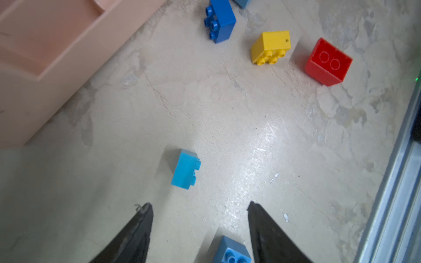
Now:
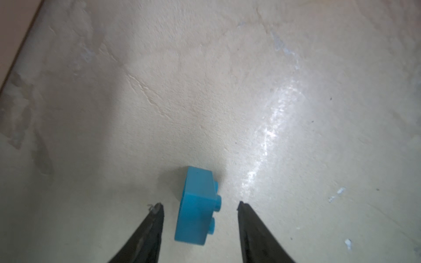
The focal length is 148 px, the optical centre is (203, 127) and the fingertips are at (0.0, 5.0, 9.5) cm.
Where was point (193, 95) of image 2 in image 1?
[189, 106]
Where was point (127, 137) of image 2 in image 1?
[146, 126]
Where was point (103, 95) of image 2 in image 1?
[137, 100]
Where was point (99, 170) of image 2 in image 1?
[123, 146]
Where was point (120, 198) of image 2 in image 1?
[133, 168]
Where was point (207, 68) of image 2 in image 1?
[198, 92]
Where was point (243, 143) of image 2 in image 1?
[216, 137]
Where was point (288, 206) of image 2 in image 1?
[244, 183]
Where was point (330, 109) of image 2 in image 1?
[265, 122]
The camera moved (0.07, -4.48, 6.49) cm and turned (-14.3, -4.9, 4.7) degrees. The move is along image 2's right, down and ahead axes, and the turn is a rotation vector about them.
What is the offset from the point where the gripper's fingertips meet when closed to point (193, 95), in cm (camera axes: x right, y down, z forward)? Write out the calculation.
Same point in image 1: (189, 106)
Lens distortion: small
With the camera's turn undone = (189, 106) rotated by (14.3, 4.9, -4.7) degrees = (198, 67)
Disparity in y = 67 - 95 = -28 px
Pixels from centre = 67 - 127 = -60 px
Depth = (focal length · move down - pixels from centre · move ahead) / disparity = (148 · (-4.48) - (-60) · 6.49) / (-28) = (-663.04 - (-389.4)) / (-28) = -273.64 / (-28) = 9.8 cm
Right of the camera = (x - centre x) · depth / focal length = (193 - 203) · 9.8 / 148 = -0.7 cm
Down from the camera = (y - centre y) · depth / focal length = (95 - 127) · 9.8 / 148 = -2.1 cm
From the fingertips = (right, down, depth) - fingertips = (-0.7, -2.1, 9.8) - (0.0, 5.0, 9.5) = (-0.7, -7.1, 0.3) cm
Would closing now pinch that exact spot? no
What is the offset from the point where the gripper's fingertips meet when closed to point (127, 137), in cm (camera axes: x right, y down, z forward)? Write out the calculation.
Same point in image 1: (146, 126)
Lens distortion: small
With the camera's turn undone = (146, 126) rotated by (14.3, 4.9, -4.7) degrees = (157, 93)
Disparity in y = 93 - 137 = -44 px
Pixels from centre = 93 - 127 = -34 px
Depth = (focal length · move down - pixels from centre · move ahead) / disparity = (148 · (-4.48) - (-34) · 6.49) / (-44) = (-663.04 - (-220.66)) / (-44) = -442.38 / (-44) = 10.1 cm
Right of the camera = (x - centre x) · depth / focal length = (127 - 203) · 10.1 / 148 = -5.2 cm
Down from the camera = (y - centre y) · depth / focal length = (137 - 127) · 10.1 / 148 = 0.7 cm
From the fingertips = (right, down, depth) - fingertips = (-5.2, 0.7, 10.1) - (0.0, 5.0, 9.5) = (-5.2, -4.3, 0.6) cm
Would closing now pinch that exact spot? no
